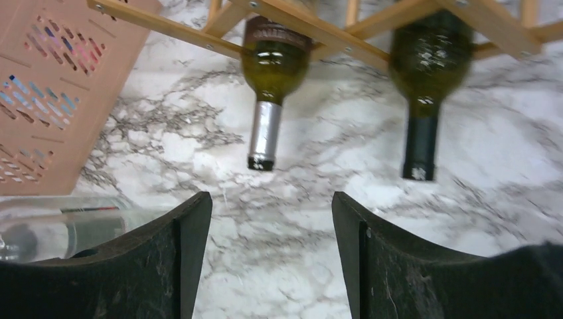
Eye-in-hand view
Along the line the hand is pointing, how far ahead of the fingertips does the brown label at (x=264, y=30) lie?
approximately 7.5 inches
Along the line the hand is pointing, how far ahead of the fingertips does the bottle at (x=433, y=42) lie?
approximately 6.0 inches
Along the line the hand is pointing, how far ahead of the fingertips does the wine rack at (x=516, y=36) lie?
approximately 5.6 inches
does the gripper need to shift right to line up with the brown label at (x=264, y=30)
Yes or no?
no
how far left or right do the fingers have to go to be in line with the bottle at (x=433, y=42)
5.3 inches right
Determine the left-right offset of the wine rack at (x=516, y=36) from the fingertips.
7.6 inches right
